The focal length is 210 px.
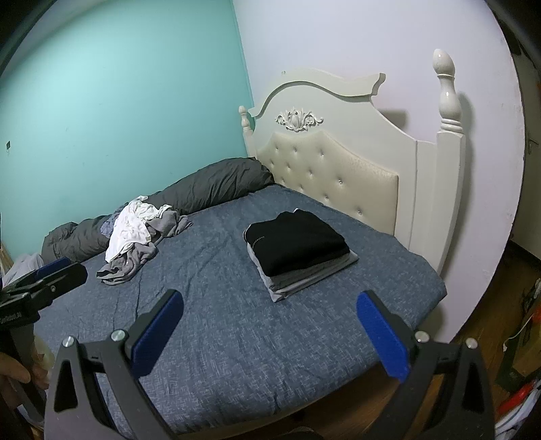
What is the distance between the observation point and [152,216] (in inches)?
40.16

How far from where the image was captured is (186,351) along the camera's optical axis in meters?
0.426

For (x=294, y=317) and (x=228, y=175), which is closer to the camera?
(x=294, y=317)

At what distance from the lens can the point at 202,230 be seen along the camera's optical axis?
3.292 feet

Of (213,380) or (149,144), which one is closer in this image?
(213,380)

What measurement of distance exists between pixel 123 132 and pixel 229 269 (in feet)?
4.273

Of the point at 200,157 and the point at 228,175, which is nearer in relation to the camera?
the point at 228,175

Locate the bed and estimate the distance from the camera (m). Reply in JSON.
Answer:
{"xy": [237, 338], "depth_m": 0.442}

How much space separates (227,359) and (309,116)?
87.8 cm

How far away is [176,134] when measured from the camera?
4.214 feet

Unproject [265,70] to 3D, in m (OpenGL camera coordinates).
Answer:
(-0.026, 1.028, -1.027)

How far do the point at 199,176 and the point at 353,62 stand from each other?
106.9 cm

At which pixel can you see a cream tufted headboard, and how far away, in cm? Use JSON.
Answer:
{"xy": [338, 162], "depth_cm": 71.7}

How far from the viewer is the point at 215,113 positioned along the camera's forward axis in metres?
1.337

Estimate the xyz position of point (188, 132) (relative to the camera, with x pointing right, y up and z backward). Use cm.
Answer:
(-59.7, 73.1, -131.6)

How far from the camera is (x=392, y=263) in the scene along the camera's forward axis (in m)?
0.501

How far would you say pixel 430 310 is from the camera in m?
0.370

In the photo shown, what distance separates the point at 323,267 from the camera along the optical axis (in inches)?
20.74

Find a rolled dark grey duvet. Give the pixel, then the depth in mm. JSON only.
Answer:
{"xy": [203, 186], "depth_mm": 1173}

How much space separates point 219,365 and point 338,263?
394mm
